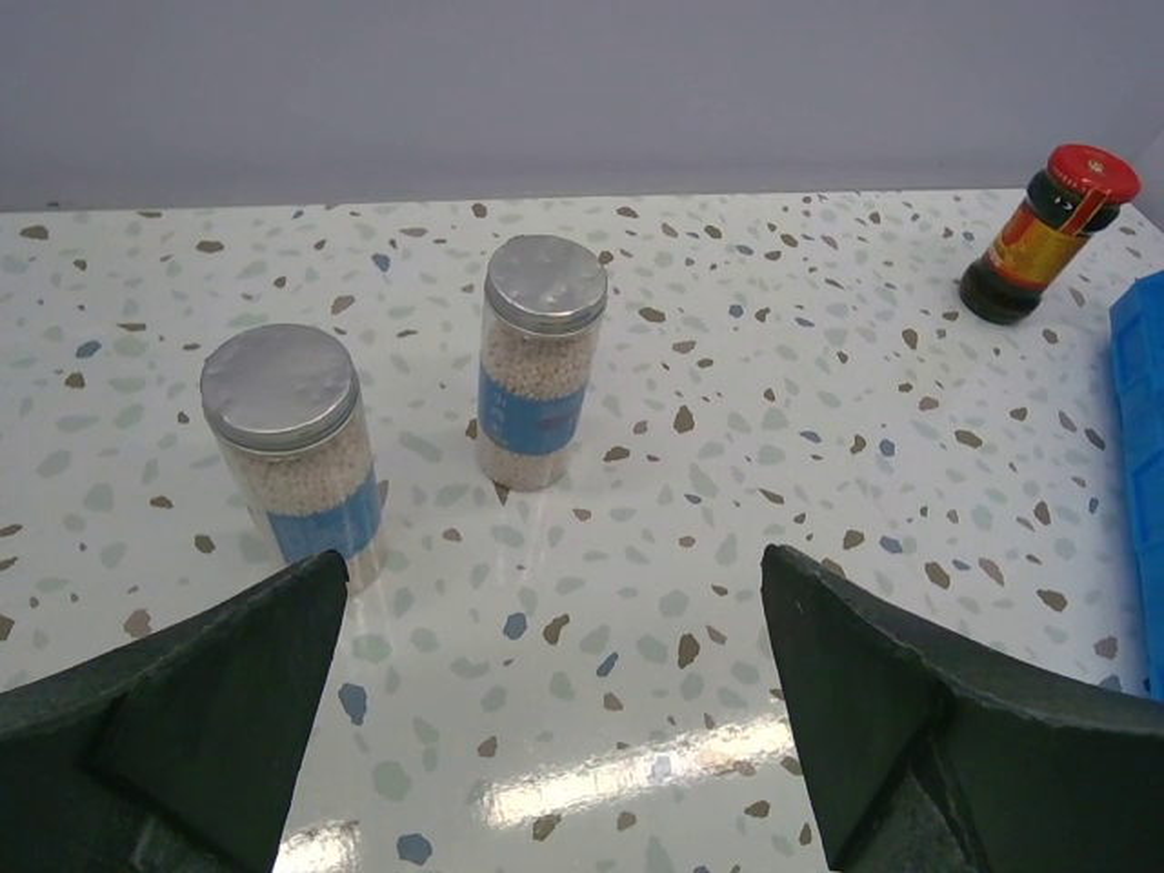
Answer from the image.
Input: What gripper opening do I need for the silver-capped jar at <542, 280>? Measure in mm. Tell me briefly.
Output: 56 mm or so.
Input: How far would I have to move to get from the silver-capped jar at <542, 280> to the big blue divided bin at <1137, 317> in a straight line? Measure in mm. Tell me briefly.
Output: About 518 mm, straight-line.
Input: Which object, the silver-capped jar at <542, 280> or the big blue divided bin at <1137, 317>, has more distance to the camera? Tell me briefly.
Output: It's the big blue divided bin.
